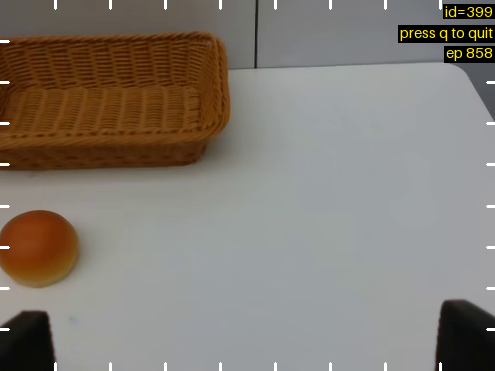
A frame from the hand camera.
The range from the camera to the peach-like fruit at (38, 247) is 425 mm.
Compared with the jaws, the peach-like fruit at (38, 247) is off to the left.
